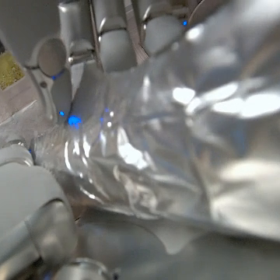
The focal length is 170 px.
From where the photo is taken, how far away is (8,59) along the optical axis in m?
0.382

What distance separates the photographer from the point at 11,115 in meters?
0.403

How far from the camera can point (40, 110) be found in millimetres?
422

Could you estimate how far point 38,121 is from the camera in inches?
16.49

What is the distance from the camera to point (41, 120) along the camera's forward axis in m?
0.421

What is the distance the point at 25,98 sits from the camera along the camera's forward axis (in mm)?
410

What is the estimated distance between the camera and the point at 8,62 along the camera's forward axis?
382 mm

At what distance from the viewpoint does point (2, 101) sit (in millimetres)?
391

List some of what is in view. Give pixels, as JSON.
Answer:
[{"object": "foil", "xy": [207, 132]}]
